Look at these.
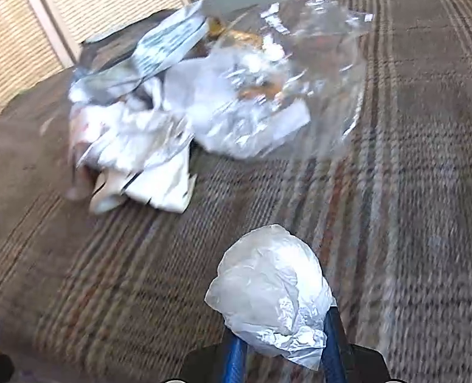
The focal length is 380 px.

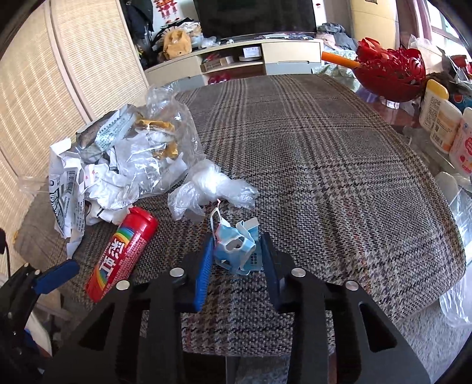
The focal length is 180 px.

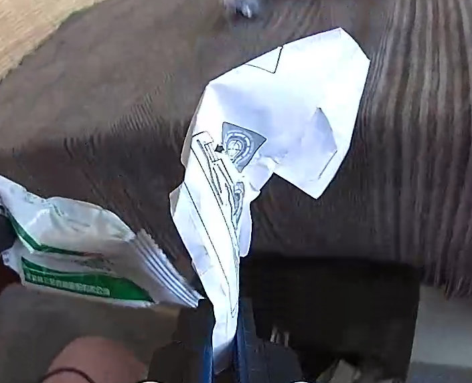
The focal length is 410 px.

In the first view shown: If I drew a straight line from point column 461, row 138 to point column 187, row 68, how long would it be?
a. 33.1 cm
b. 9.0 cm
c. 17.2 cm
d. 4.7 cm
c.
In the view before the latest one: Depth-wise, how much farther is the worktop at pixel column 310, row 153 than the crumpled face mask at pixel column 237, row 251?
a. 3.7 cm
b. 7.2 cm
b.
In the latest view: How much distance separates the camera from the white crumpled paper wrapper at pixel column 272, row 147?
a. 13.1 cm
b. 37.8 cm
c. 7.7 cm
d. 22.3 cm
a.
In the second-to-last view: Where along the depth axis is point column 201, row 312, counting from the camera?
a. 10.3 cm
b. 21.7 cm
a.
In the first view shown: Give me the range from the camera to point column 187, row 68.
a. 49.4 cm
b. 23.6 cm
b.
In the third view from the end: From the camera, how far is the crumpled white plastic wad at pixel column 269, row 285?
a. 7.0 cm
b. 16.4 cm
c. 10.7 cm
c.
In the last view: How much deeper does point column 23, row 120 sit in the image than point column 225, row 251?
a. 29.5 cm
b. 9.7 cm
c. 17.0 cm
a.
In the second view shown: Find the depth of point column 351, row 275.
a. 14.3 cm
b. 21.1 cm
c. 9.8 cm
c.
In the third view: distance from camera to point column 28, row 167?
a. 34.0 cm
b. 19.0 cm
a.
